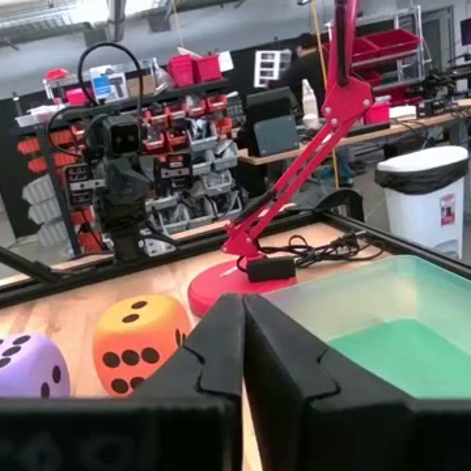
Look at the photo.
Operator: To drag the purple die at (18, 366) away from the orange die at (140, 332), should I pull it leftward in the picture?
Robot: yes
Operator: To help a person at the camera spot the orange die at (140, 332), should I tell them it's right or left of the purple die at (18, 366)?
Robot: right
